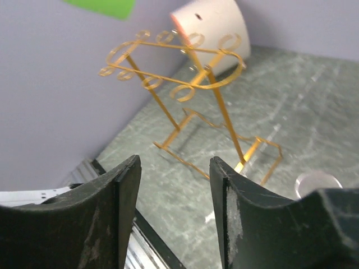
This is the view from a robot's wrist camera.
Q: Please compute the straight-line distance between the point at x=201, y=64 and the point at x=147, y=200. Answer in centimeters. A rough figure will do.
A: 44 centimeters
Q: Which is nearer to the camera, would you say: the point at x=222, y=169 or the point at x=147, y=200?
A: The point at x=222, y=169
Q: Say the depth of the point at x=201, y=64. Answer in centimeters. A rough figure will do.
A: 67 centimeters
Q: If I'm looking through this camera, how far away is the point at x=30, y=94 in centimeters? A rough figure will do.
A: 66 centimeters
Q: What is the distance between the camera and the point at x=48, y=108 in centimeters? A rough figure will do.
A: 71 centimeters
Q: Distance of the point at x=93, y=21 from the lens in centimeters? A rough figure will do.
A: 69 centimeters
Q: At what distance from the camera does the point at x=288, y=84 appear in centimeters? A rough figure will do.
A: 66 centimeters
